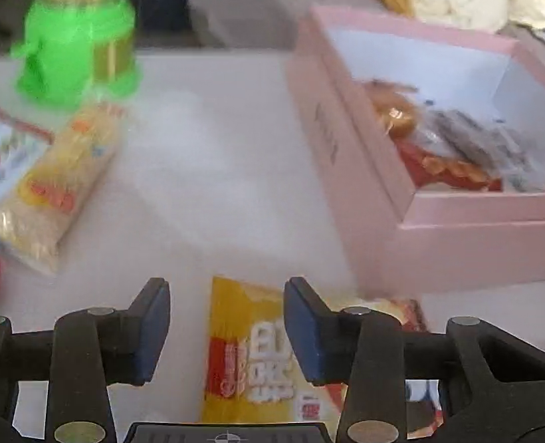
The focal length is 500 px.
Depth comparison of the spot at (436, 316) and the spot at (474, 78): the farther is the spot at (474, 78).
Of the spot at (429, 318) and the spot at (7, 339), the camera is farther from the spot at (429, 318).
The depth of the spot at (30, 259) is 216mm.
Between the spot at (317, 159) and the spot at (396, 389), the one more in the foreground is the spot at (396, 389).
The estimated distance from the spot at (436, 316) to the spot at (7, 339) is 208mm.
